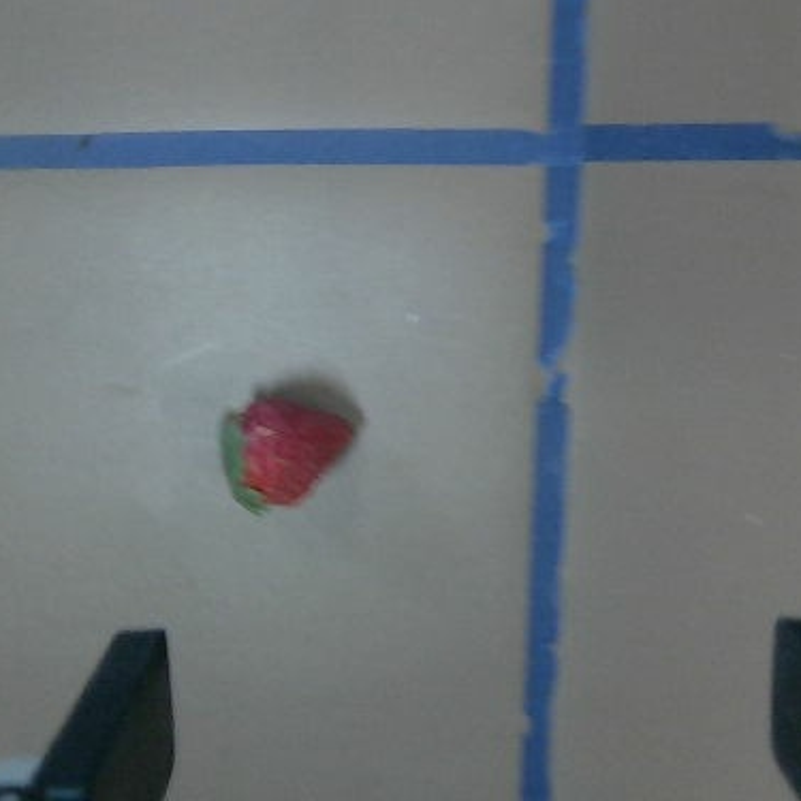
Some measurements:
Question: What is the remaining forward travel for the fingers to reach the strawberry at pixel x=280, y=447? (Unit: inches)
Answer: About 4.6 inches.

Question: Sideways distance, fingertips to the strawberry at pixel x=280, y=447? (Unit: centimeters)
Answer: Probably 4.4 centimeters left.

